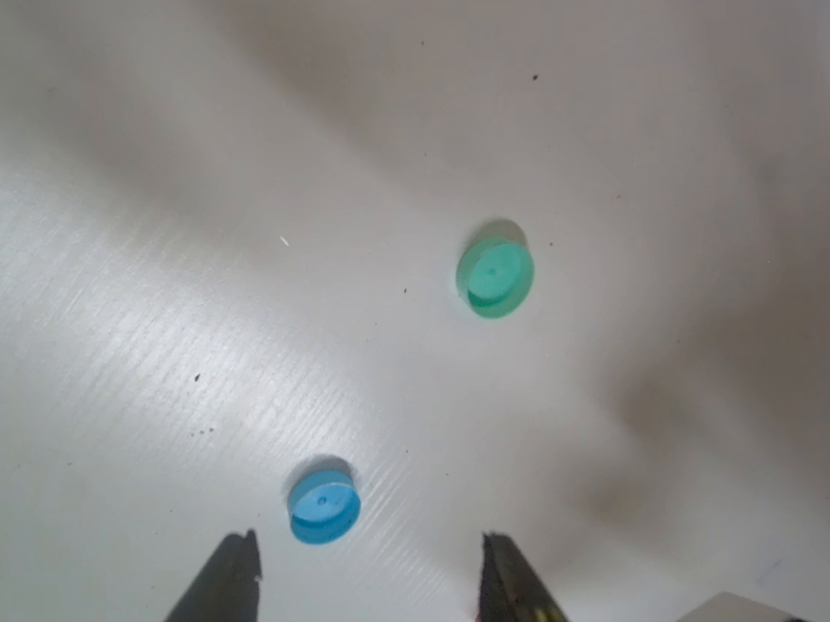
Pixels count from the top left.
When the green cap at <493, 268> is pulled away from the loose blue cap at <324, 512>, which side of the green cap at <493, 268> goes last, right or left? left
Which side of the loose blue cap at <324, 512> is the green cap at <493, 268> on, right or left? right
